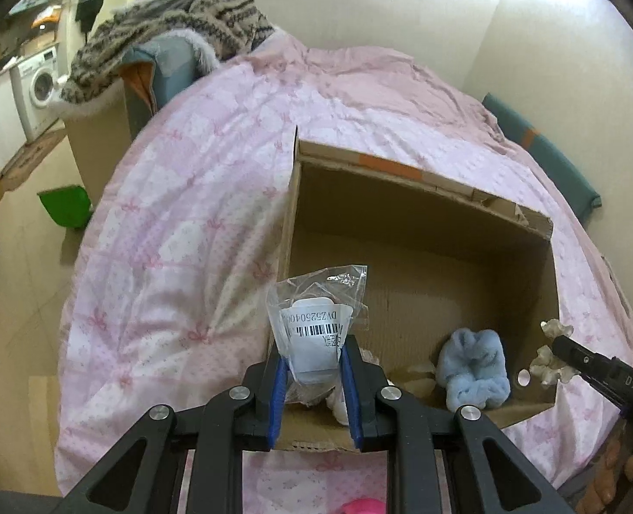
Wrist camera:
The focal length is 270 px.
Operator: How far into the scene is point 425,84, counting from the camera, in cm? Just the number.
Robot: 104.8
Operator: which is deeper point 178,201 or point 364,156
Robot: point 364,156
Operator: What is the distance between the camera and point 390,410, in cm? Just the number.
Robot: 6.7
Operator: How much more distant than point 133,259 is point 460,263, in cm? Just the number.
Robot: 5.5
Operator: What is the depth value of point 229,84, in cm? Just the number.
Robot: 45.5
